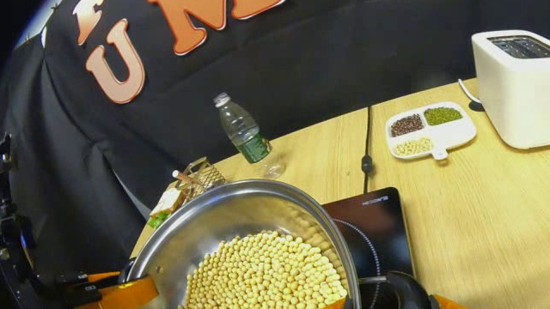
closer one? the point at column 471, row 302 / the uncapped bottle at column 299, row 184 I can't find the uncapped bottle in this picture.
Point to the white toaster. column 526, row 87
